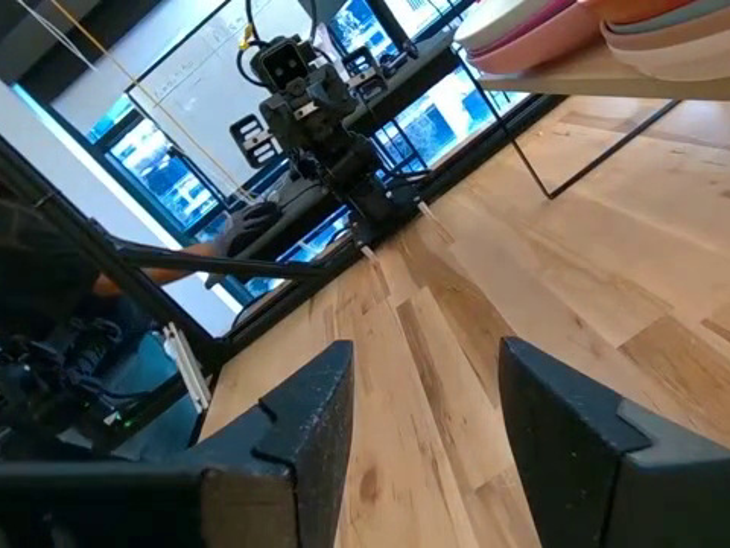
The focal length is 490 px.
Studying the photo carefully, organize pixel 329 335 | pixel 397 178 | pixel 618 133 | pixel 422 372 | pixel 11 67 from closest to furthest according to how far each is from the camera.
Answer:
pixel 422 372 → pixel 618 133 → pixel 329 335 → pixel 397 178 → pixel 11 67

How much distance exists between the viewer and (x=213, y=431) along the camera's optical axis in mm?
636

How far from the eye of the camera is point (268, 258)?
1.081 meters

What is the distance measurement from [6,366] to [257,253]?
485 millimetres

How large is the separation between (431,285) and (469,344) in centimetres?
13.9

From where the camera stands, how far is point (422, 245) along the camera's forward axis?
25.70 inches

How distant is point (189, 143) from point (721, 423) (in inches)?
127.79

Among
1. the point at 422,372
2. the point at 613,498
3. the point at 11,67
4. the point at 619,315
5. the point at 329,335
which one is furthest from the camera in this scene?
the point at 11,67

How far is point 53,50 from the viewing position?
9.360ft

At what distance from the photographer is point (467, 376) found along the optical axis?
38.7cm

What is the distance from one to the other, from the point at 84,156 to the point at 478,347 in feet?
10.686

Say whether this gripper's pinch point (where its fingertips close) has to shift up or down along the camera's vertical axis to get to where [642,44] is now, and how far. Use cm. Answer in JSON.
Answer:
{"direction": "up", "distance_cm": 10.4}

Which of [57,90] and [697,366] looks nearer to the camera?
[697,366]

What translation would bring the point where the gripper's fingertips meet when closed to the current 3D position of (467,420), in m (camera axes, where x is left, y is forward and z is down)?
(-0.060, 0.241, 0.086)

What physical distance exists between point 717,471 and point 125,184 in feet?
11.431

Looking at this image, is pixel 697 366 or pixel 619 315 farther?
pixel 619 315

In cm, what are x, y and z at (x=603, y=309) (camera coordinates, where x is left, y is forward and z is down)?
(-17.0, 34.5, 2.6)

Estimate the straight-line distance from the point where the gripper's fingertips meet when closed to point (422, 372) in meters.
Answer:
0.334

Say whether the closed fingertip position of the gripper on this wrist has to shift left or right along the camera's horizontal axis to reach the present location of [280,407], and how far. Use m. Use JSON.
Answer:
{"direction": "left", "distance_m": 0.026}

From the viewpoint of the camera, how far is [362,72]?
0.578 metres

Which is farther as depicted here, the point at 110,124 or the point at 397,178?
the point at 110,124

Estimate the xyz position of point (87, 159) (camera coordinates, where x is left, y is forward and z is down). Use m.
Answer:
(1.681, 3.025, -0.696)

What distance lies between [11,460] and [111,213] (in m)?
2.524

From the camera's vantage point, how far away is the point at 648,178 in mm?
428

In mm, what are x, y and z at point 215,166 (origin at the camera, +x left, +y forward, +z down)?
(944, 3147, -678)

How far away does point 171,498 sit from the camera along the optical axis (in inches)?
1.41

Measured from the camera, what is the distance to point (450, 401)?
0.378 metres
